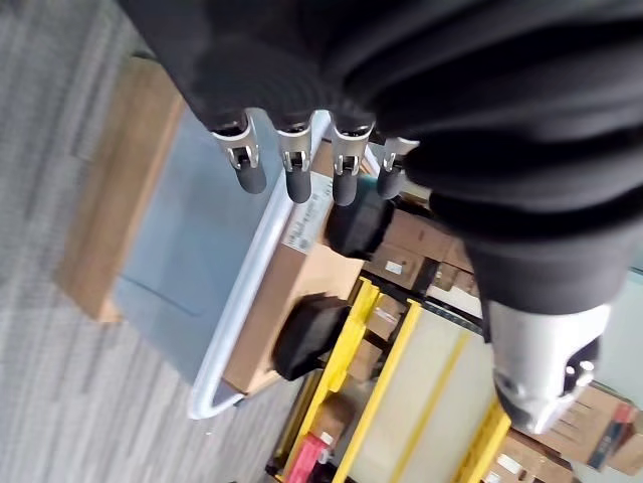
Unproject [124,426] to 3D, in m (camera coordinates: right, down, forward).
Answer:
(-0.723, 0.588, 1.118)

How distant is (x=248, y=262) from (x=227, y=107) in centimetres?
46.6

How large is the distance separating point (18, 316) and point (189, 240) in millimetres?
475

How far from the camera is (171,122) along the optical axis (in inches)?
25.24

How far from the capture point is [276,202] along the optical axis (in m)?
0.529

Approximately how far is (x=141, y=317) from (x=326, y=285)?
392 millimetres

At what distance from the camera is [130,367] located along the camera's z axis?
1.039 m

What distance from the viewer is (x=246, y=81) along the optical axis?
80mm

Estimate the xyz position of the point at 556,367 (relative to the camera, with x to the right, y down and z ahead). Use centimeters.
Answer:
(5.3, 2.5, 7.3)

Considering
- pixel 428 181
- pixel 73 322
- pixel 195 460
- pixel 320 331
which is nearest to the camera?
pixel 428 181

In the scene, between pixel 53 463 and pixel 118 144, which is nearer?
pixel 118 144

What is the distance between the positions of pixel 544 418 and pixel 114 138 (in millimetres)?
884

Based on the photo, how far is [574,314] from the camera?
0.064 meters

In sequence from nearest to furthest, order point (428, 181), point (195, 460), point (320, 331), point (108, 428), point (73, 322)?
point (428, 181) < point (320, 331) < point (73, 322) < point (108, 428) < point (195, 460)

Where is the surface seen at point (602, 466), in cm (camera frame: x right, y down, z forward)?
(159.9, 120.7, 182.1)

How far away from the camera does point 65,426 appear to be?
92.8 cm

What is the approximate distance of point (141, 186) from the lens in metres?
0.675

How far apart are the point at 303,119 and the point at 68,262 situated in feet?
2.952

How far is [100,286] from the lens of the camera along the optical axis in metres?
0.722

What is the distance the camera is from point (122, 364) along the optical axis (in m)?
1.012

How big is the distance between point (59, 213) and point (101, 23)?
1.329 ft

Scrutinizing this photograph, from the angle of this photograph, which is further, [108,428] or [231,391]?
[108,428]

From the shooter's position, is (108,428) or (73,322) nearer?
(73,322)
